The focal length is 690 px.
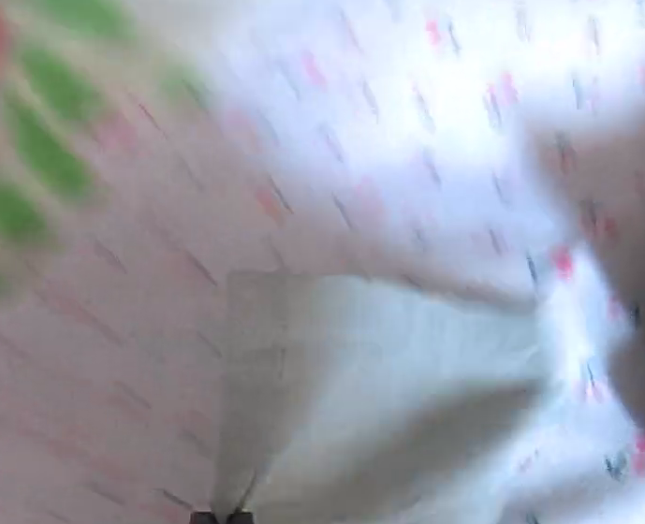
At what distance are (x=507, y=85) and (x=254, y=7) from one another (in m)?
0.16

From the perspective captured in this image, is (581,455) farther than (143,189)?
No

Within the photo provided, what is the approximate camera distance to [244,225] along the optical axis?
321 millimetres

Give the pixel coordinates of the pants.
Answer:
(368, 391)

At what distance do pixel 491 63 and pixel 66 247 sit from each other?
0.760 feet

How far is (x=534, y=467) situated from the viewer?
0.21 metres

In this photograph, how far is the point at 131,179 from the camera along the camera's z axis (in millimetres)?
353

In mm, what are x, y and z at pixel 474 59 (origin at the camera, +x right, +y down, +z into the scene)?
(75, -99, 325)

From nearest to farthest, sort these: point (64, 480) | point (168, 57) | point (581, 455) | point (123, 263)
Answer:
point (581, 455)
point (64, 480)
point (123, 263)
point (168, 57)

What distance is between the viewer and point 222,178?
0.34 m

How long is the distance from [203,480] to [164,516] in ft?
0.07

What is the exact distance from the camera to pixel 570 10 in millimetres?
322

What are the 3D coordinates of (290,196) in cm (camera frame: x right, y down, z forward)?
(-1.4, -3.0, 32.2)

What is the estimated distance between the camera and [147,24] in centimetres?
40.4

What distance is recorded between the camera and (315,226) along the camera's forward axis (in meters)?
0.31

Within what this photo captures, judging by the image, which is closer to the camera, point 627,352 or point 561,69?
point 627,352

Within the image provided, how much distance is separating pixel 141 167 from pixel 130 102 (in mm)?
48

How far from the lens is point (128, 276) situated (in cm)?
32.5
